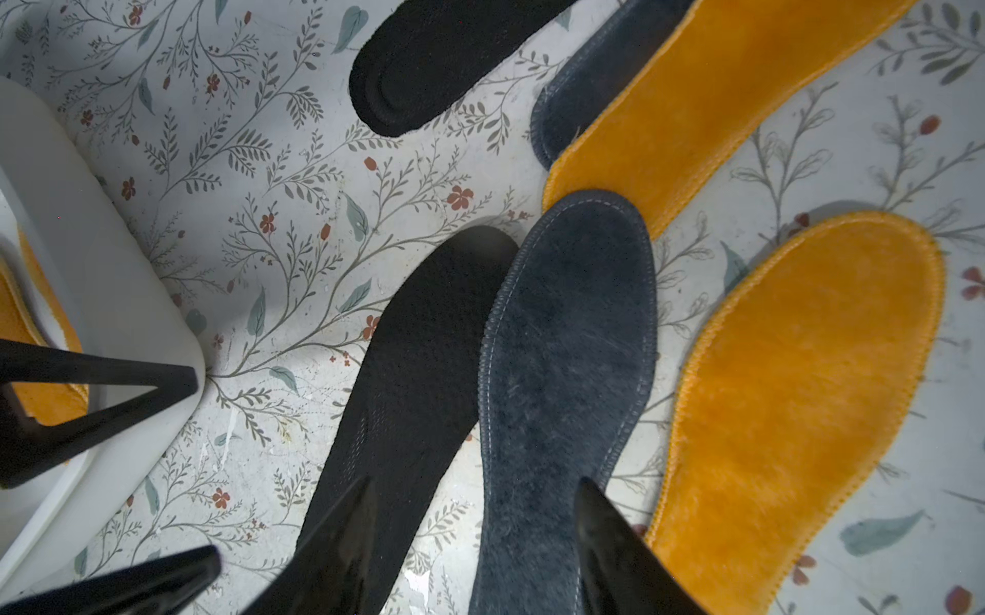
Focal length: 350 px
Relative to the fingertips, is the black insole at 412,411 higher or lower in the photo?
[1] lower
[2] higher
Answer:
2
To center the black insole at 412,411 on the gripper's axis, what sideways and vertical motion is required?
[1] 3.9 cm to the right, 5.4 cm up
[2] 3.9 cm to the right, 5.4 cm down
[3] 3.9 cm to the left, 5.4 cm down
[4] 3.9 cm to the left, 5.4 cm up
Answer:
3
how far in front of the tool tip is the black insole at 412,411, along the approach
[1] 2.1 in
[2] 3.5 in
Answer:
2
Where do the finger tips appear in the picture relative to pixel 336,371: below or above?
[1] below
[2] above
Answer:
1
